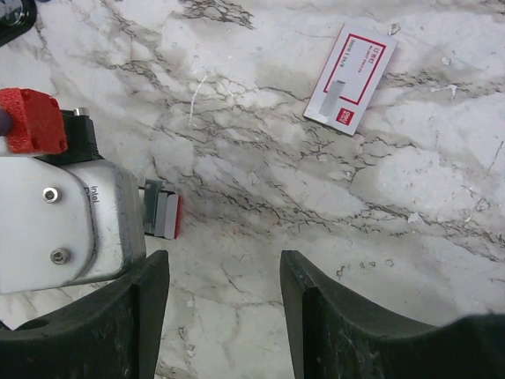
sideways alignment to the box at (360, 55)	Right 3.6 in
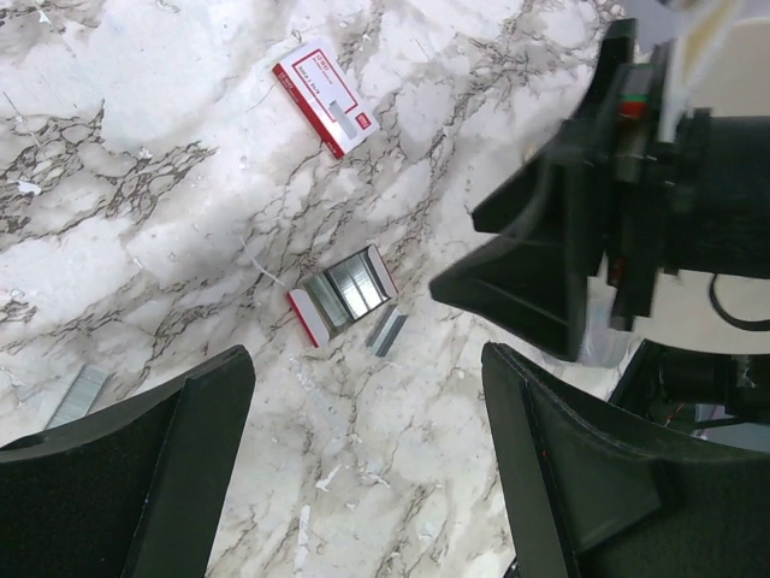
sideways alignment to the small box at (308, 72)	Left 1.7 in
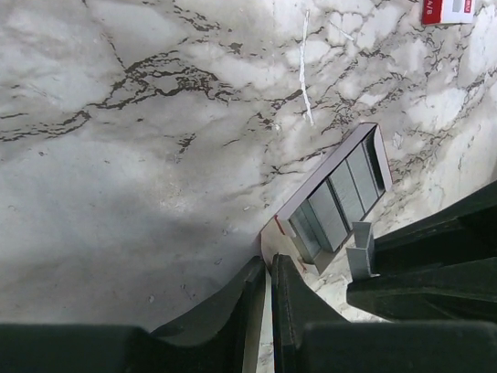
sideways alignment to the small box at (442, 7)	Right 3.5 in
